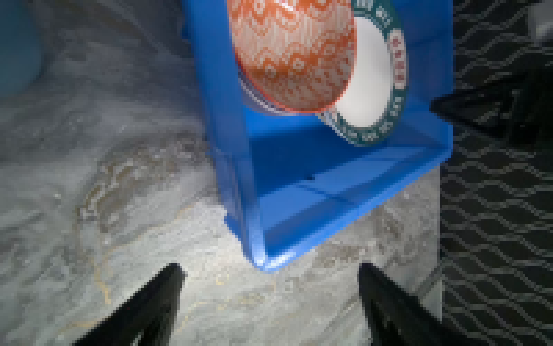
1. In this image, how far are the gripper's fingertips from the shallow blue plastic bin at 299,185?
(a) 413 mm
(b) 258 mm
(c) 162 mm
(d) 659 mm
c
